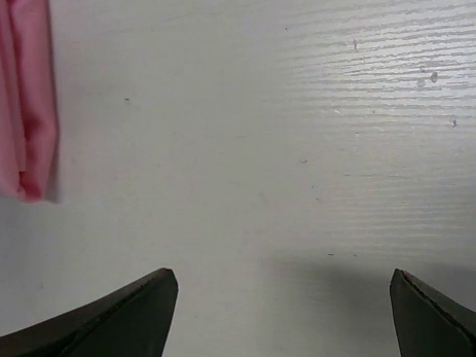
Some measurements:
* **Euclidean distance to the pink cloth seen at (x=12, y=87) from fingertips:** 0.260 m.
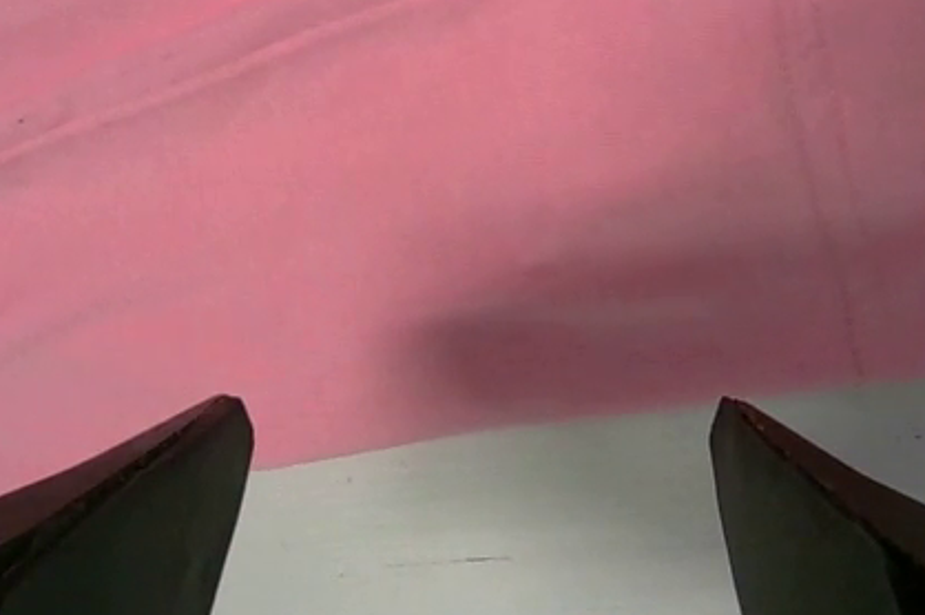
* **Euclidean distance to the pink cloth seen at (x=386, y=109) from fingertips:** 0.076 m.
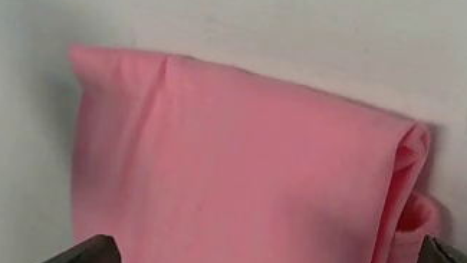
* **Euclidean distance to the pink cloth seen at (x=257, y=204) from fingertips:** 0.100 m.
